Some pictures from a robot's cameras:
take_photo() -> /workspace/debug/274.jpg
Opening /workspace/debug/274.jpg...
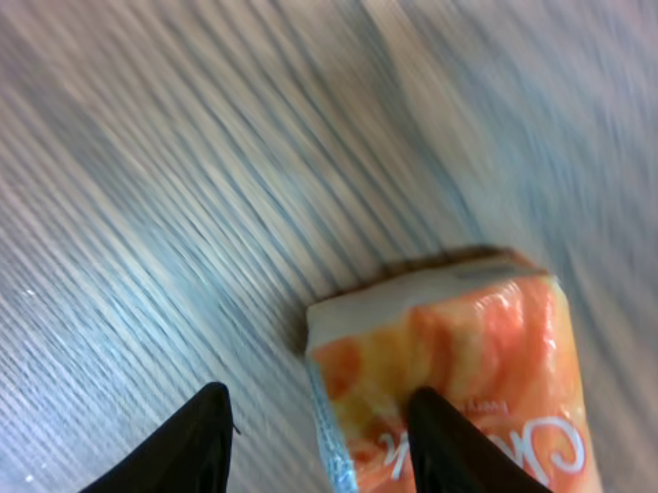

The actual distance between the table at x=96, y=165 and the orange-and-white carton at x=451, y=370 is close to 0.097 meters.
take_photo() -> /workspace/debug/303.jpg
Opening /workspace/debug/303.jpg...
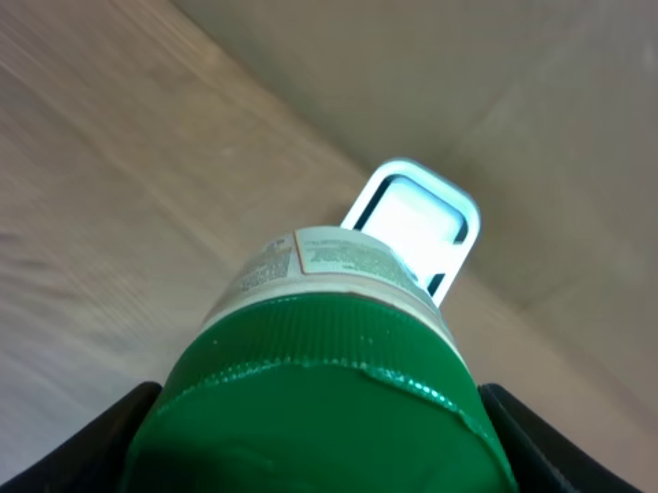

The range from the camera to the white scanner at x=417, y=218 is 0.315 meters.
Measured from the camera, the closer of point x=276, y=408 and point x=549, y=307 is point x=276, y=408.
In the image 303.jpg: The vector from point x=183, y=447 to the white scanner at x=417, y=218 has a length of 0.269 meters.
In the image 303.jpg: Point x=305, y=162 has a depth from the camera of 0.412 meters.
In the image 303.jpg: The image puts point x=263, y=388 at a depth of 0.062 meters.
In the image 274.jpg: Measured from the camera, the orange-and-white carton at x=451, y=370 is 0.091 meters away.
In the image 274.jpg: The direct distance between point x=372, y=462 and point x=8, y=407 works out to 0.109 meters.
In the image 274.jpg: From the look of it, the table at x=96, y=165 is 0.110 meters from the camera.
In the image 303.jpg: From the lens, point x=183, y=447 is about 0.065 meters away.
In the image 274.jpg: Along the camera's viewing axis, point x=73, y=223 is 0.114 meters out.
